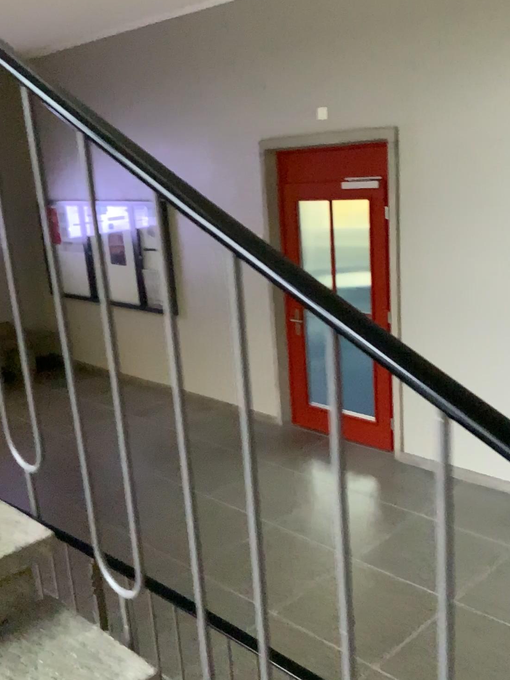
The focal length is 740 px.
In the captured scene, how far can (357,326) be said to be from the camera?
2.72 ft

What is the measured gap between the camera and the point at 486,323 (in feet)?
16.1

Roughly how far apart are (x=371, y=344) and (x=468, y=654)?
319cm

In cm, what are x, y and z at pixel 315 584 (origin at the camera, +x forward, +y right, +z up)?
(386, 32, -128)

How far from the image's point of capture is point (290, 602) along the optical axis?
379 centimetres

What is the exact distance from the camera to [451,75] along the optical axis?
187 inches

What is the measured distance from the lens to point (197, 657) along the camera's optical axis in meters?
2.40

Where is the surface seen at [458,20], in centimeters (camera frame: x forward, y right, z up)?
(466, 127, 199)

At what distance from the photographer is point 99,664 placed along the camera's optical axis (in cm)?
125

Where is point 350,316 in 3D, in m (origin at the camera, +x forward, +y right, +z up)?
(0.83, 0.11, 0.03)

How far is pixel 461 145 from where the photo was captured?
480cm

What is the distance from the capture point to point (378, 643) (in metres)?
3.39

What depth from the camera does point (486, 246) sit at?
189 inches
